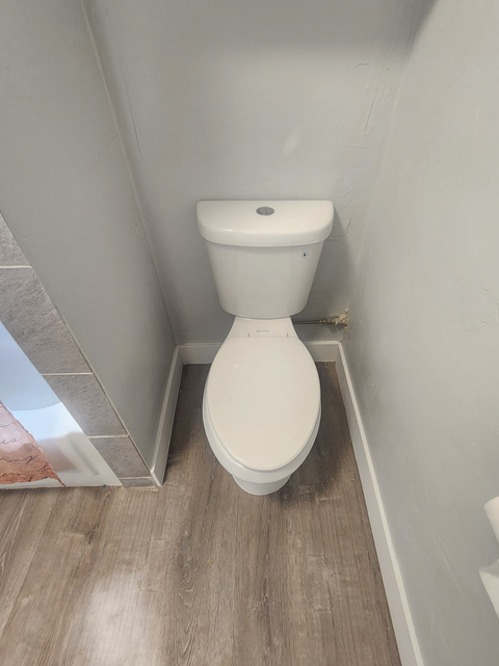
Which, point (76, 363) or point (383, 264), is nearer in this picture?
point (76, 363)

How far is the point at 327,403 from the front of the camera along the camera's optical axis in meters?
1.44

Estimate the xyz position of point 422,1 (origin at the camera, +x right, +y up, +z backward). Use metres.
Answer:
(0.36, 0.69, -0.69)

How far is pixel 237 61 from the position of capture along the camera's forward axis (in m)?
0.78

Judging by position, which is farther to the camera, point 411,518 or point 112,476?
point 112,476

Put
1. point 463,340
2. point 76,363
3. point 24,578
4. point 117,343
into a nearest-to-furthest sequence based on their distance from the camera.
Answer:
point 463,340, point 76,363, point 117,343, point 24,578

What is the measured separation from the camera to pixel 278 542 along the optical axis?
1.12m

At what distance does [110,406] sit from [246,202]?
65 centimetres

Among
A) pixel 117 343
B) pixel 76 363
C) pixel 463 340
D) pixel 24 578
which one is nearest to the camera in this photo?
pixel 463 340

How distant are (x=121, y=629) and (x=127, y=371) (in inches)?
26.6

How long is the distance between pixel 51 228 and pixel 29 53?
274 mm

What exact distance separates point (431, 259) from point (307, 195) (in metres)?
0.45

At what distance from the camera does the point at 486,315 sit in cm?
55

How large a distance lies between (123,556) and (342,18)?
150cm

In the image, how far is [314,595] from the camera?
3.40ft

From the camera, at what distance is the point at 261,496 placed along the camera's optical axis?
47.7 inches

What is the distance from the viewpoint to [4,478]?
1097 millimetres

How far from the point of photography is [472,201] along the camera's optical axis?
0.57 metres

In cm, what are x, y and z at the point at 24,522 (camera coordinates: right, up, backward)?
(-70, -58, -118)

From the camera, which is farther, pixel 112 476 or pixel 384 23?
pixel 112 476

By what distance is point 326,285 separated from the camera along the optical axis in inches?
50.7

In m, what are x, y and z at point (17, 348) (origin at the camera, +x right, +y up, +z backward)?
(-0.57, -0.03, -0.91)

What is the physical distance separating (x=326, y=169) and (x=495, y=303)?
0.62m
